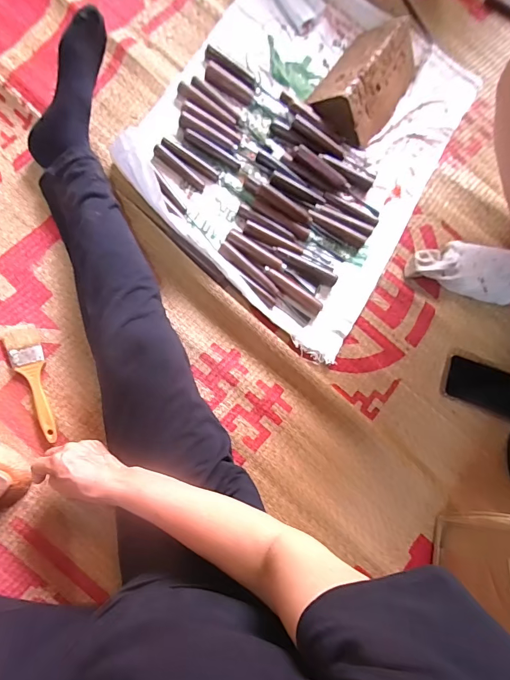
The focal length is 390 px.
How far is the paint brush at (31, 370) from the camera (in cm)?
57.0
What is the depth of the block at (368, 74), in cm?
67.9
